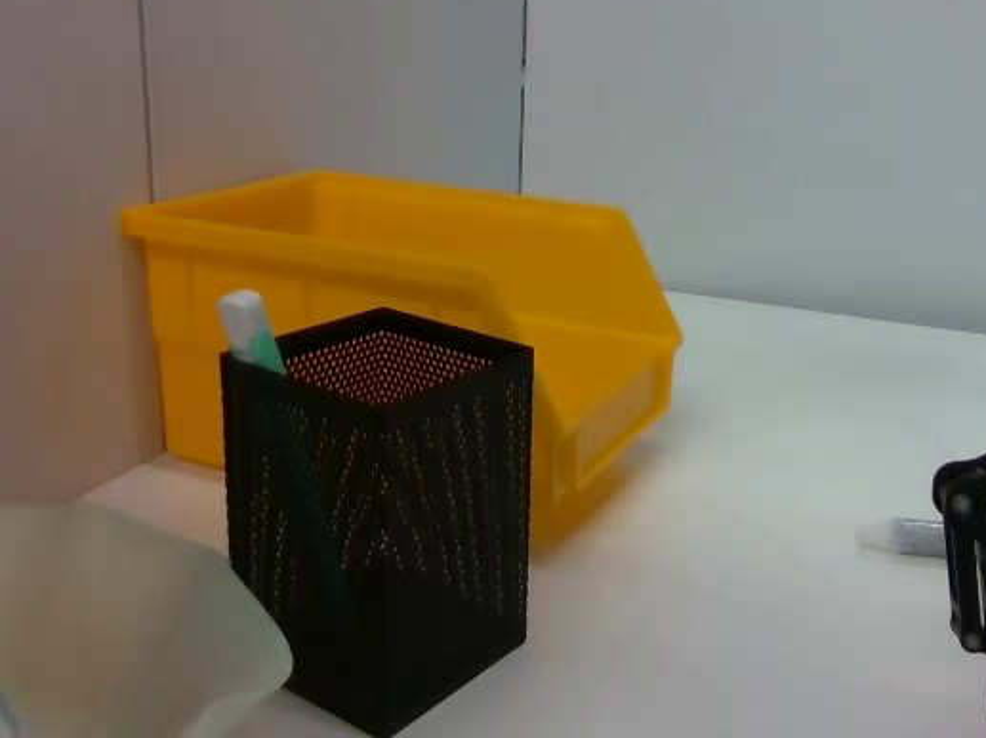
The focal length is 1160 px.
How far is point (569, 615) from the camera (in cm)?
43.2
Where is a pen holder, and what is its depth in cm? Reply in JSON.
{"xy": [384, 538], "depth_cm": 33.8}
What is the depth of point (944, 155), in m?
0.818
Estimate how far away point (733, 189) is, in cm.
86.6
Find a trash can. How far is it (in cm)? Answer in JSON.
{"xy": [422, 283], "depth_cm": 45.6}
